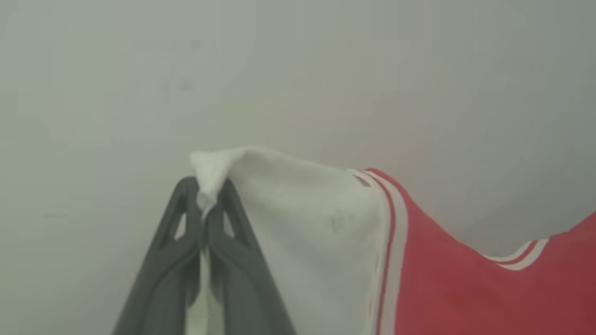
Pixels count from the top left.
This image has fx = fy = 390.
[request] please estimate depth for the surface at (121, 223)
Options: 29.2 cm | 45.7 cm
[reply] 29.2 cm
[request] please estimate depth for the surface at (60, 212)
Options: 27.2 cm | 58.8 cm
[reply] 27.2 cm
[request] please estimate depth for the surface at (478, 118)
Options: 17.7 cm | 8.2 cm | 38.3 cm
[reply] 38.3 cm
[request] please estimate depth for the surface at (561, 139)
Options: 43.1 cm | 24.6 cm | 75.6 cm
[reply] 43.1 cm
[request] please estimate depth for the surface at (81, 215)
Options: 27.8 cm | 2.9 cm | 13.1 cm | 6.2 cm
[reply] 27.8 cm
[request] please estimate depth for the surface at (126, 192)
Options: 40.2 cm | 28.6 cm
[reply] 28.6 cm
